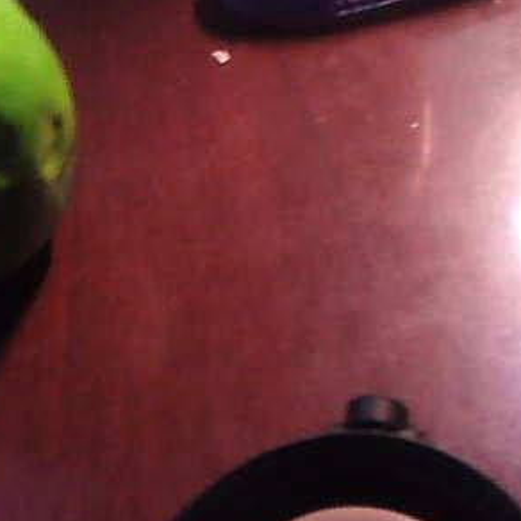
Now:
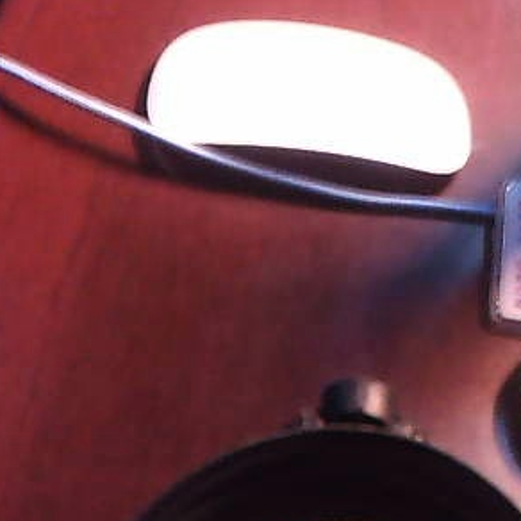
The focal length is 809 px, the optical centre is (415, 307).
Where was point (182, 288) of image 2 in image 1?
out of view
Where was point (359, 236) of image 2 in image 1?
out of view
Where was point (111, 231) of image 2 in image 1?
out of view
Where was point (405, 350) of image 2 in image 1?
out of view
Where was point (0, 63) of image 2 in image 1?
out of view
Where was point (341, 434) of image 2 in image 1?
on the gripper
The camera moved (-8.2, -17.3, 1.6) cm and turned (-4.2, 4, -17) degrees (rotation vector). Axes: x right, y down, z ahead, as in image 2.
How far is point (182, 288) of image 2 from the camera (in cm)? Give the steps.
Match in image 1: out of view, so can't triangulate
Depth by eye ≈ 24.8 cm
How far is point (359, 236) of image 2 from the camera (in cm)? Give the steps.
Match in image 1: out of view, so can't triangulate
Depth by eye ≈ 27.2 cm
